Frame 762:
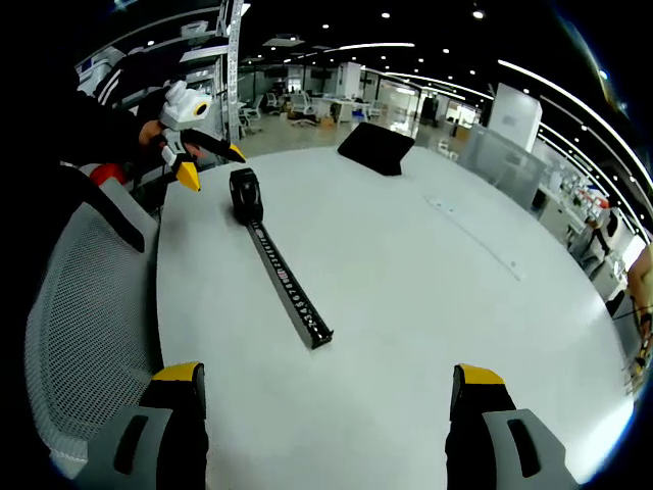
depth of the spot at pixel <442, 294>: 270 millimeters
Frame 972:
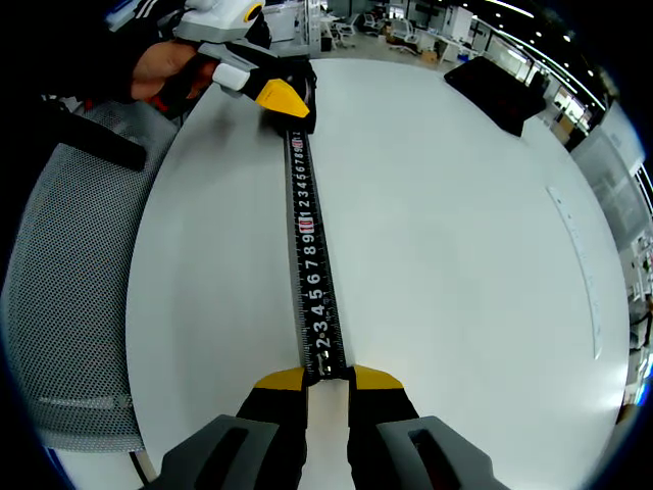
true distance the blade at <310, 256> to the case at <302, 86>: 191 millimeters
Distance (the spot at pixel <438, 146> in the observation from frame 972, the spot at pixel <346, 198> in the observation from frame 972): 138 millimeters
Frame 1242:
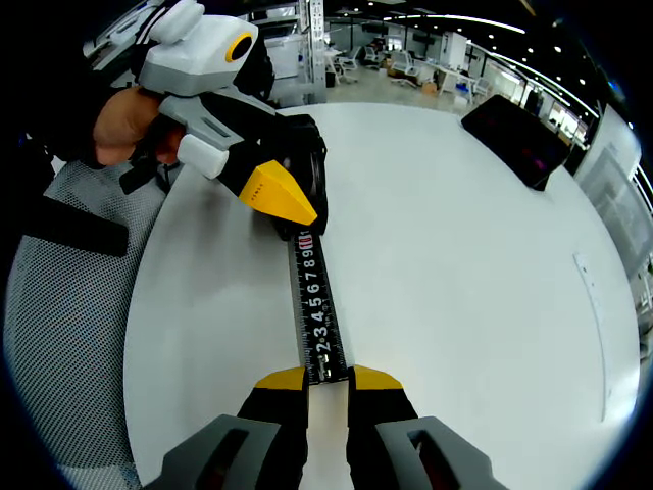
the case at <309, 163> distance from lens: 155 millimeters
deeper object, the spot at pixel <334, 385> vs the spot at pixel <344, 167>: The spot at pixel <344, 167>
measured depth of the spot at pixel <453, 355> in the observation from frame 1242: 123 millimeters
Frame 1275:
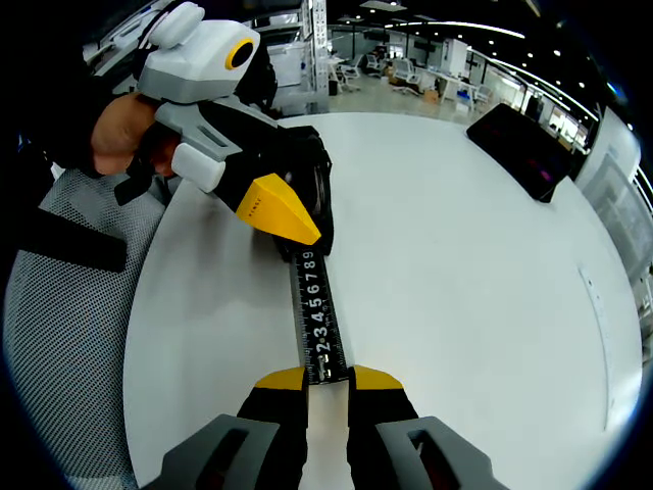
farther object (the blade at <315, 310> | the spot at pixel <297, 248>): The spot at pixel <297, 248>
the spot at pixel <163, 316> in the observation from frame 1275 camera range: 146 millimeters
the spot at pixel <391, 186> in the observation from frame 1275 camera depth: 234 millimeters
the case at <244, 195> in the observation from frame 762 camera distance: 334 millimeters
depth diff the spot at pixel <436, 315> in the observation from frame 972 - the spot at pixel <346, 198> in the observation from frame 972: -35 millimeters
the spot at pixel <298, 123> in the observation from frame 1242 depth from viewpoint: 157 millimeters
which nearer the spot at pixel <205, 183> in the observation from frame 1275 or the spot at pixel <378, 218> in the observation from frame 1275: The spot at pixel <205, 183> in the observation from frame 1275
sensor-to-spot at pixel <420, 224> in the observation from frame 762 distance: 385 millimeters
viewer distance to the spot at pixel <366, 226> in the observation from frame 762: 363 millimeters
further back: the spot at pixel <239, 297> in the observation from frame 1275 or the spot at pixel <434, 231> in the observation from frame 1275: The spot at pixel <434, 231> in the observation from frame 1275
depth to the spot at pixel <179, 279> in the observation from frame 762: 253 millimeters
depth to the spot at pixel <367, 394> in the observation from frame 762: 179 millimeters
